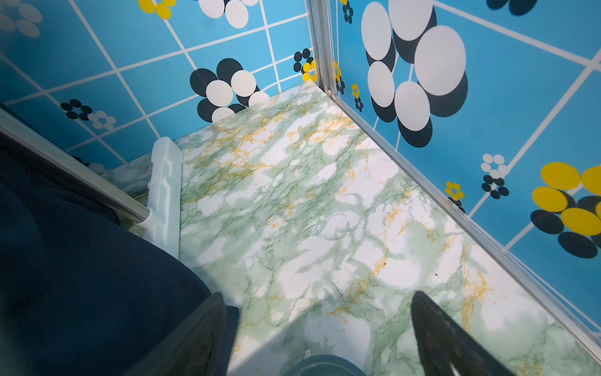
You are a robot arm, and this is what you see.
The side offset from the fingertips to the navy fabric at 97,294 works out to 184 mm to the left.
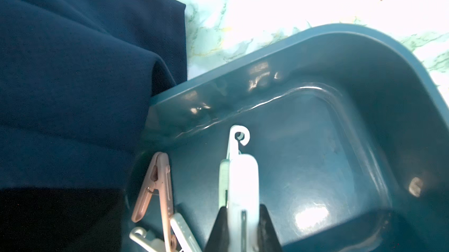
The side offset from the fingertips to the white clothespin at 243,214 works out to 3 mm to the right.
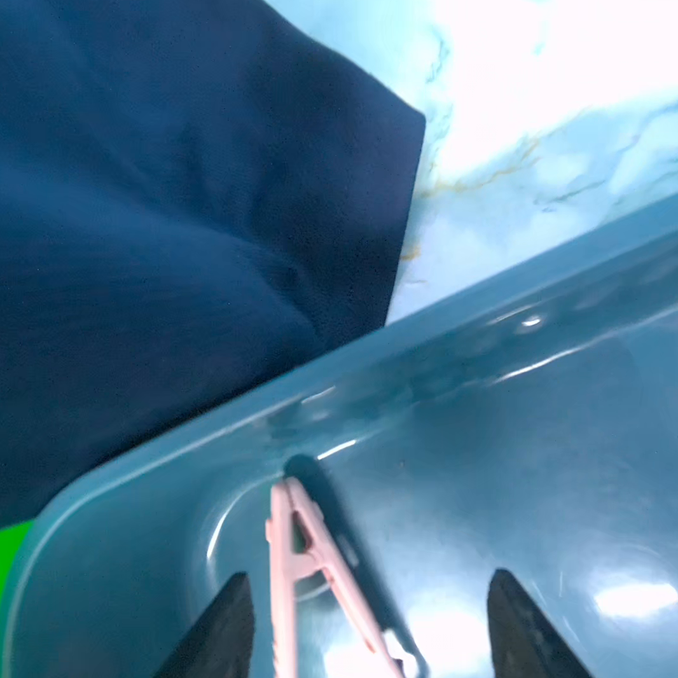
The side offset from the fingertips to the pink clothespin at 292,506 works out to 22 mm to the left.
